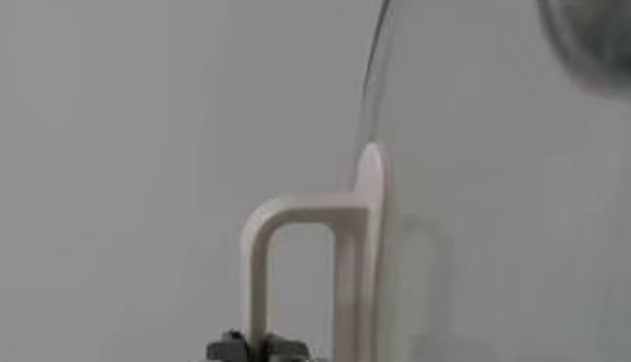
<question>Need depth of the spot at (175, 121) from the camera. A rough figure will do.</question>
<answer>That's 56 centimetres.</answer>
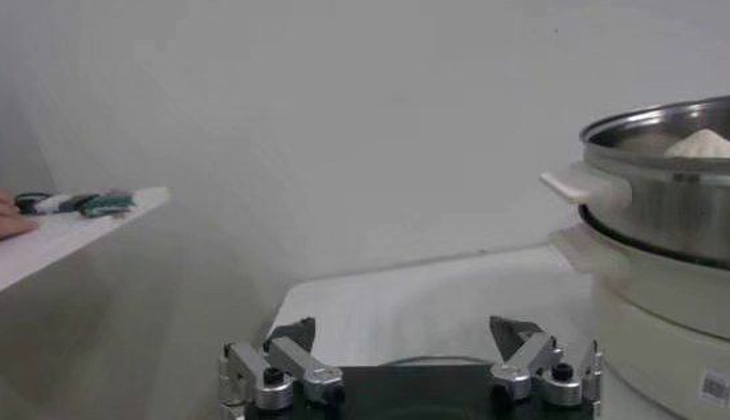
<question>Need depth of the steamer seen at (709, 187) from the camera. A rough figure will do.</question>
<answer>That's 26 centimetres.</answer>
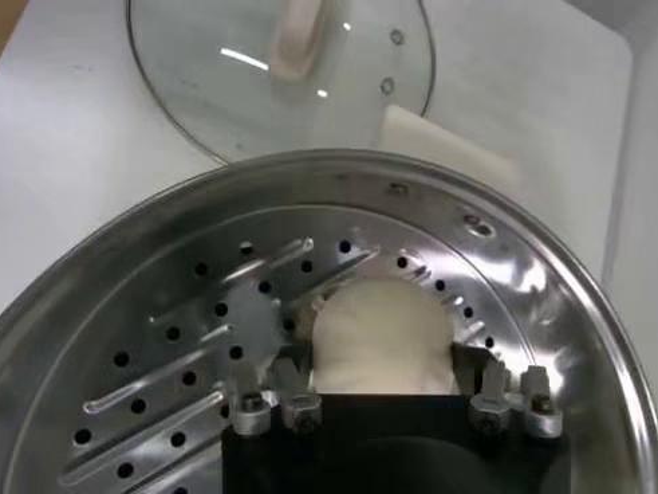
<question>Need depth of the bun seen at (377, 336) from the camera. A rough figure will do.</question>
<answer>That's 23 centimetres.</answer>
